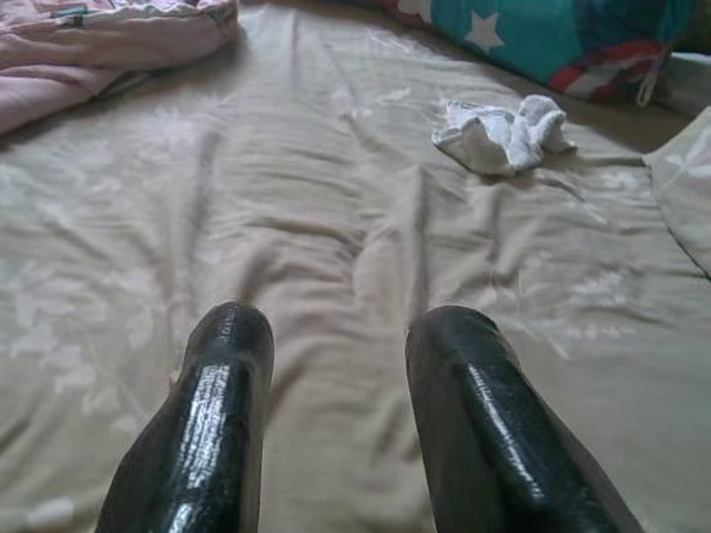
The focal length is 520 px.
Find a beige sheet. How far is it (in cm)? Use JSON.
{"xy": [312, 205], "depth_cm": 50.0}
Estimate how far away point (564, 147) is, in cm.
62.4
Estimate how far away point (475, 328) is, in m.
0.087
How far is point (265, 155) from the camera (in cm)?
55.2
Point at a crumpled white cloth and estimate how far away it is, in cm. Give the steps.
Position in the image: (497, 131)
Endpoints: (432, 142), (561, 132)
Apparent span = sqrt((561 - 432)^2 + (142 - 132)^2) = 129 px
Real span: about 16.1 cm
Depth = focal length * real span / apparent span = 520 * 16.1 / 129 = 64.9 cm
